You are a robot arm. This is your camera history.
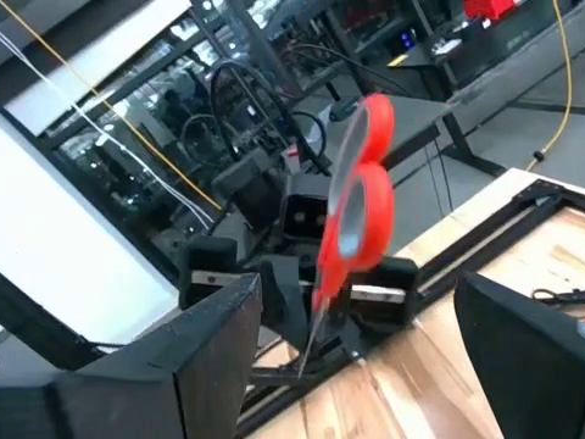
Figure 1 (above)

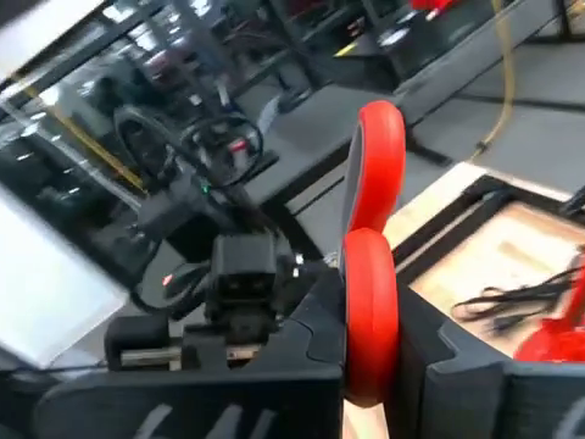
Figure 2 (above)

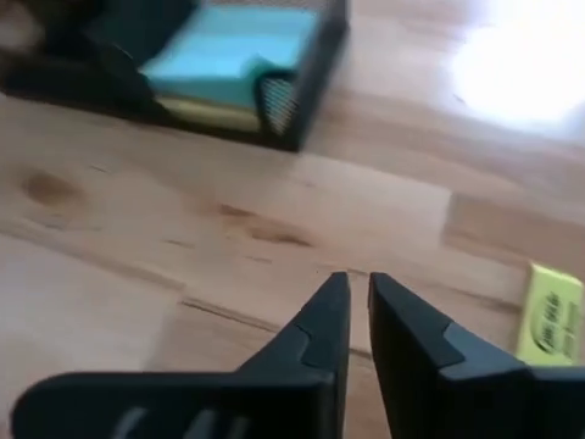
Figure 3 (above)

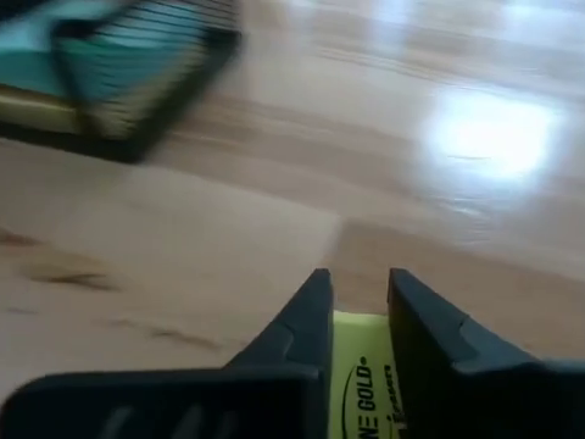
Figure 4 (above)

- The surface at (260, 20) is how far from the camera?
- Roughly 22 centimetres
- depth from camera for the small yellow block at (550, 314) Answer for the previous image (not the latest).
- Roughly 16 centimetres
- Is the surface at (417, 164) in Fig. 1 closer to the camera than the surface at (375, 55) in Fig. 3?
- No
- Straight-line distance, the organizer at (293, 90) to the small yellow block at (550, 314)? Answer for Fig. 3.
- Roughly 16 centimetres
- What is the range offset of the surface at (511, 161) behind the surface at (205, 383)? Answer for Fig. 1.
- Roughly 222 centimetres
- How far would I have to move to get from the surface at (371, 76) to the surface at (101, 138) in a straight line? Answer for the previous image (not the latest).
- Roughly 17 centimetres
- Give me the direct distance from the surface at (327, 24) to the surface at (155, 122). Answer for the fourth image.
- Roughly 11 centimetres
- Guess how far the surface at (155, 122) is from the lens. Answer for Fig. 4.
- Roughly 16 centimetres
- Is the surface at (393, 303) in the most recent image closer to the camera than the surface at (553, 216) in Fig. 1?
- Yes
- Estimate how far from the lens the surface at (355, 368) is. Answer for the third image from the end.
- Roughly 8 centimetres
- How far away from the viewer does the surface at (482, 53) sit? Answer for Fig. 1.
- Roughly 333 centimetres
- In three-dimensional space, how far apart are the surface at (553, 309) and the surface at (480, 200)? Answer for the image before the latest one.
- Roughly 6 centimetres
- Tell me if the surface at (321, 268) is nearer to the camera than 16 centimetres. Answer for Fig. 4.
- Yes
